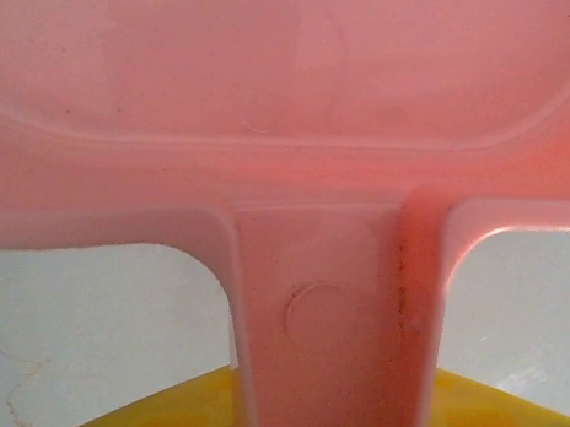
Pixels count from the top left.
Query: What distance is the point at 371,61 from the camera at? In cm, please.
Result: Maybe 8.4 cm.
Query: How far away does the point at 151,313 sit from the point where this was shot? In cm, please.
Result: Maybe 30.2 cm.
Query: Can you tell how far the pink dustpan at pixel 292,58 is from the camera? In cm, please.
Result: I'd say 8.3 cm.
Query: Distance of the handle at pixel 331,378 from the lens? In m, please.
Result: Somewhere near 0.063 m.
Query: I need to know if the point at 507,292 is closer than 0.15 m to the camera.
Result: No
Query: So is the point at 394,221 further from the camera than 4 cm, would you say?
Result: Yes
